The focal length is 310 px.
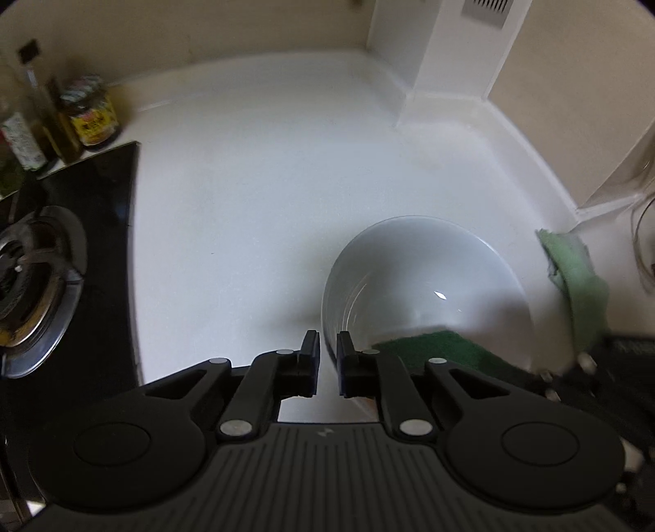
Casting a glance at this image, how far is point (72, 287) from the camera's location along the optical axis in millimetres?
221

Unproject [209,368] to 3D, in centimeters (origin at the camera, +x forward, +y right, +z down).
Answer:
(8.7, -3.7, 3.1)

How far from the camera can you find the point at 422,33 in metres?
0.294

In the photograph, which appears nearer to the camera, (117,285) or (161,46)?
(117,285)

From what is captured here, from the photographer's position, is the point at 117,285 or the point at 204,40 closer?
the point at 117,285

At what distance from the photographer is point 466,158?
15.56 inches

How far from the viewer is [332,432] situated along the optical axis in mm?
61

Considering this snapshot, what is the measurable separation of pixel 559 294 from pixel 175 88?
2.004 feet

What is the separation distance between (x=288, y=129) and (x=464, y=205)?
24.3 centimetres

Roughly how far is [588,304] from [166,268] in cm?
46.0

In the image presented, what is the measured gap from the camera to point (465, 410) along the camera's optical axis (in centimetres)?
6.4

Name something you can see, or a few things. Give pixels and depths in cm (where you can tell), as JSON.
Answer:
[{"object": "green cloth", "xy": [577, 282], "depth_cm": 27.5}, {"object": "gas burner", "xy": [29, 282]}, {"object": "white column", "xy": [450, 53], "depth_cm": 31.3}, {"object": "white bowl", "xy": [426, 287], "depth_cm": 22.0}]

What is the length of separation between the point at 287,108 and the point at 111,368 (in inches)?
15.23

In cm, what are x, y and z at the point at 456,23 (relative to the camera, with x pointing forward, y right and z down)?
(26.7, 16.1, -31.0)

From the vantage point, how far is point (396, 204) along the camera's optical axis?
33.1cm

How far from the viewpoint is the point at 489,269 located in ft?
0.633

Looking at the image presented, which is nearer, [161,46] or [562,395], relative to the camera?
[562,395]

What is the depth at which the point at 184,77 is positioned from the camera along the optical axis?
356 millimetres
